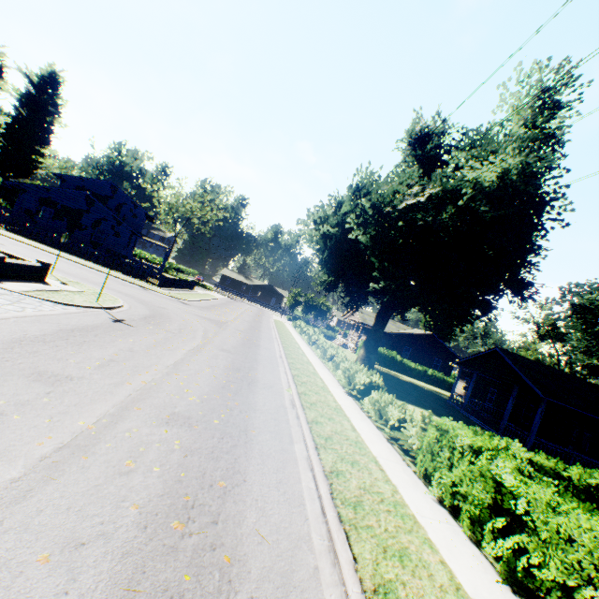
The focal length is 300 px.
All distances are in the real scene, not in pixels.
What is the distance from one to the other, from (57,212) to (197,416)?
119 ft

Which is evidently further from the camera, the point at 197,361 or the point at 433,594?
the point at 197,361

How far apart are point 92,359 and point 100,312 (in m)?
5.81

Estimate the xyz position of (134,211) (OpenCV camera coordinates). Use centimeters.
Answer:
(-2401, -1286, 4353)

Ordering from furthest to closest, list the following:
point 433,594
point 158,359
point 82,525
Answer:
1. point 158,359
2. point 433,594
3. point 82,525

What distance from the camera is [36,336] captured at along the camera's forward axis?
310 inches

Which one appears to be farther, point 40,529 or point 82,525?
point 82,525

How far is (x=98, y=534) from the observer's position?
3389 mm

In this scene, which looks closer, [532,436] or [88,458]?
[88,458]

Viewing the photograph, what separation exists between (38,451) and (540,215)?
77.7 feet

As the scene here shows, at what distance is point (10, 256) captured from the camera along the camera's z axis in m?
13.6

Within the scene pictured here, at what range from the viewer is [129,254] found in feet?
151

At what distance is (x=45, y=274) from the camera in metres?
13.9

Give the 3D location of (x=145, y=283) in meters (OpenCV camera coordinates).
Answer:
(-14.80, -1.57, 28.78)

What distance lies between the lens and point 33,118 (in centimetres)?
4709

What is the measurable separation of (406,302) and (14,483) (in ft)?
74.9

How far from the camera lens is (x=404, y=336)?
141 feet

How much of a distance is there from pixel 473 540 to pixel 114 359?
9.50 meters

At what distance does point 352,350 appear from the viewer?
4222cm

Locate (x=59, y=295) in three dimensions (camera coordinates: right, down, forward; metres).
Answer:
(-9.99, -0.18, 12.46)

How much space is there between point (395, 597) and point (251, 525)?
2.12 meters

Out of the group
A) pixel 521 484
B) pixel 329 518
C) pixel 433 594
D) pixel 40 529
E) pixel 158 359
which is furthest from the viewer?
pixel 158 359

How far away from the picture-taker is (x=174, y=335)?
13.6 meters
